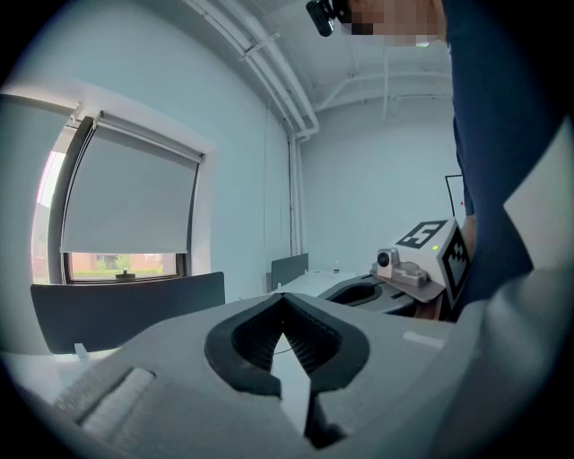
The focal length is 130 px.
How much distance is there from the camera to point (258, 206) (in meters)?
1.11

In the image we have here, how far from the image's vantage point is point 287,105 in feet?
4.33

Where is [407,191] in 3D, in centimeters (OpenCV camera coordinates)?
(155.8, -47.3, 136.2)

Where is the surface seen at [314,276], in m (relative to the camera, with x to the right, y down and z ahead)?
(0.310, 0.534, 1.424)

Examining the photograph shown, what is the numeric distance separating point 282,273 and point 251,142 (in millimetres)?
1198

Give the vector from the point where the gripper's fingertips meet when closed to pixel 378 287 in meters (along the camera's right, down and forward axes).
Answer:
(0.097, 0.014, 0.019)

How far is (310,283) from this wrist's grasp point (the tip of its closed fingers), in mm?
1209

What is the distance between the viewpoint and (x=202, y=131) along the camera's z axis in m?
0.64

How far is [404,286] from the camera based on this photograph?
107 millimetres

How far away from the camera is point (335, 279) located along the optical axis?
4.196 feet

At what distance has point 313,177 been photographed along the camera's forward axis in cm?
188.5

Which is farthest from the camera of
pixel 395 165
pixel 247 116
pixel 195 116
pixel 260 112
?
pixel 395 165

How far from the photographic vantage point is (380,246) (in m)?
1.46

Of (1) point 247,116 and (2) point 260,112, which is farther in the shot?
(2) point 260,112

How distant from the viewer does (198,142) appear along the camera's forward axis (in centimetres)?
68.7

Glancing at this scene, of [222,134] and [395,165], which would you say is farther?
[395,165]

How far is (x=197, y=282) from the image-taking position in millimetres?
518

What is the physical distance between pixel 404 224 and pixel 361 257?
0.69m

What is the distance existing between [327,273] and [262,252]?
87.7 cm

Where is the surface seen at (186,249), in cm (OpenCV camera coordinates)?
(-63.4, 13.7, 74.0)

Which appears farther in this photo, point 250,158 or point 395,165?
point 395,165

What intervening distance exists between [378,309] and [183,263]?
101.0cm

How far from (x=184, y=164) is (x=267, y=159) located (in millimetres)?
804

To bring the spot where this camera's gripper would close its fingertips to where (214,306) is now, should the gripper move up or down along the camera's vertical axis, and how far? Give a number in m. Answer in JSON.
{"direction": "down", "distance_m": 0.333}

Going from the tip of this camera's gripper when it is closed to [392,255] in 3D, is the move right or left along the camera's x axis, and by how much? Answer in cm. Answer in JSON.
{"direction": "right", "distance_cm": 11.5}

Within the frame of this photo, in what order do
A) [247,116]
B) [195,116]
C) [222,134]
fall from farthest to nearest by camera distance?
[247,116] > [222,134] > [195,116]

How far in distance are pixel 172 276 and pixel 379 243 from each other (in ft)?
6.66
